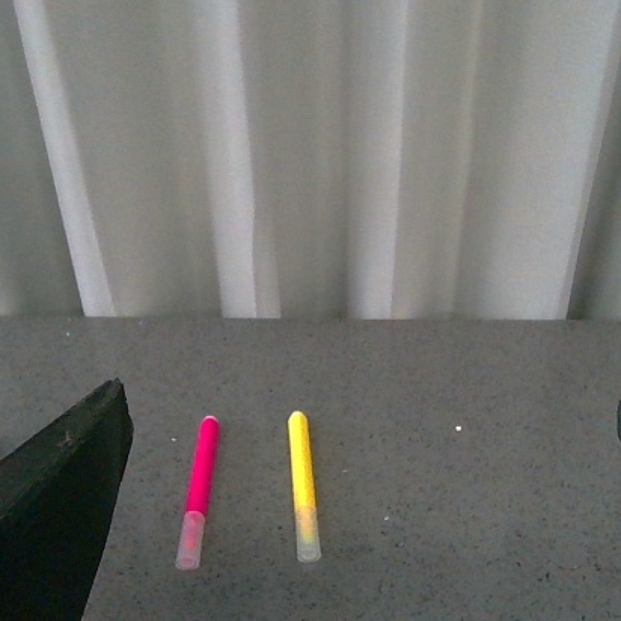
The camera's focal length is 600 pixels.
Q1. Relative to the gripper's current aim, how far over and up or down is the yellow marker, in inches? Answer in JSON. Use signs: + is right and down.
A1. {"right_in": -0.8, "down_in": 11.6}

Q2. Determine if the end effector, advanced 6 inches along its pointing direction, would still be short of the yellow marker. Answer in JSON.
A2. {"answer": true}

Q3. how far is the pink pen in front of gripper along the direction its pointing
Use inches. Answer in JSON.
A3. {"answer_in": 9.1}

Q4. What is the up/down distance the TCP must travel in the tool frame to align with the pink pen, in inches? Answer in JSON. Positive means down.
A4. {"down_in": 11.6}

